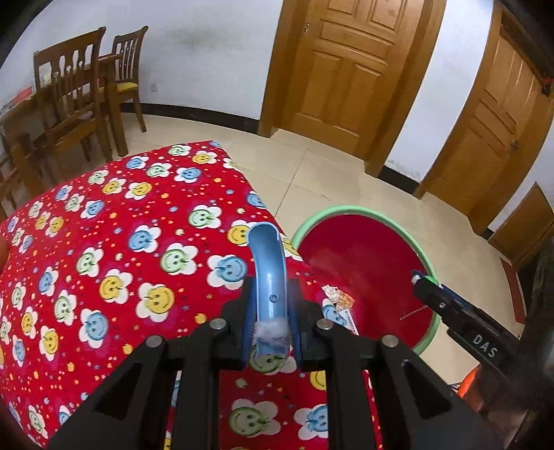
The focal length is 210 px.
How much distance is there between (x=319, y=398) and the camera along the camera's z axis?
5.02 inches

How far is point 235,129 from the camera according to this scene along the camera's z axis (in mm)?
1562

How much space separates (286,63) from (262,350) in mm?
1625

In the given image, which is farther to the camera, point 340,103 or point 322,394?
point 340,103

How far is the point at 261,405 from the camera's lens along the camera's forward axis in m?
0.119

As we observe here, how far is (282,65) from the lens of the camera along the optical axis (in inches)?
44.99

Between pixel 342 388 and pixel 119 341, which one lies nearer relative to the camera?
pixel 342 388

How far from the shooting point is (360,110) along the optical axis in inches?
53.20

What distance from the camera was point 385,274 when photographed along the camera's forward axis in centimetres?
36.3

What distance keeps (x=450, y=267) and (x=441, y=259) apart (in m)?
0.105

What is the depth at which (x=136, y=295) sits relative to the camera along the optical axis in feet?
0.514

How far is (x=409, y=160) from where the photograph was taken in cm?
127.9

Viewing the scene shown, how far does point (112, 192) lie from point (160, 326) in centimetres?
20.1

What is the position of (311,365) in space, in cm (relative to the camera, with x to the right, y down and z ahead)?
(1.3, 4.9, 6.4)

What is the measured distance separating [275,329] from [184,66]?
1930mm

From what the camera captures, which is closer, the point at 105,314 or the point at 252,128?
the point at 105,314

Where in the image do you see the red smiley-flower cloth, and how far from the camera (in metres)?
[114, 249], 0.179 metres

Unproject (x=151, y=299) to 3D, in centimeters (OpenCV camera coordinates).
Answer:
(-10.9, 6.2, 15.8)
